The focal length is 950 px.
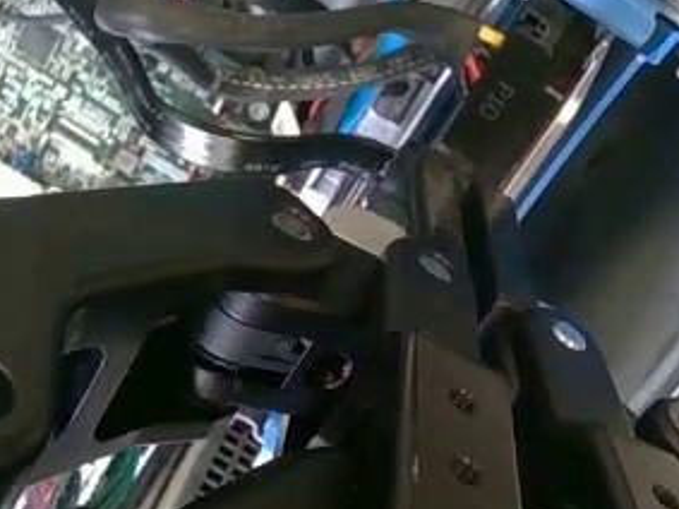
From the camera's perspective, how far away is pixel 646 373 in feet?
0.65

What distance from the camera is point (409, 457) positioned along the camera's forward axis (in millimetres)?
83

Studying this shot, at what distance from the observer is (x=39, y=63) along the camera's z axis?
1.038 ft

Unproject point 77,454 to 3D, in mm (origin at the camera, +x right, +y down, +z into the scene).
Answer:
(-27, 21, 100)

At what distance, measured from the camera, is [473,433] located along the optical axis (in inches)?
3.55

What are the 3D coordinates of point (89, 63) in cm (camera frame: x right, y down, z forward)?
(-8.0, -6.2, 31.4)

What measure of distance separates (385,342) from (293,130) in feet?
0.55

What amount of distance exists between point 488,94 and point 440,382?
0.09 m

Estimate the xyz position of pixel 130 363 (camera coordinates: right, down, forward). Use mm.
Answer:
(-23, 12, 106)

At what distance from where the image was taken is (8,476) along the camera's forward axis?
0.07 metres

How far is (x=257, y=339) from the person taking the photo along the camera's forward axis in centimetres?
10.9

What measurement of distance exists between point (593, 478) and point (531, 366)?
0.068 ft

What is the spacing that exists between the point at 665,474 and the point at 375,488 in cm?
3.3

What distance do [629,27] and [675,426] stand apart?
0.07 meters

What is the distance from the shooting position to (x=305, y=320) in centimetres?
10.9

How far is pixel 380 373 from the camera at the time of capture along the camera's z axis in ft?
0.33

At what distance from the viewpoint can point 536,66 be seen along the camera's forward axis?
6.71 inches

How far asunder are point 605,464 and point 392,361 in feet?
0.08
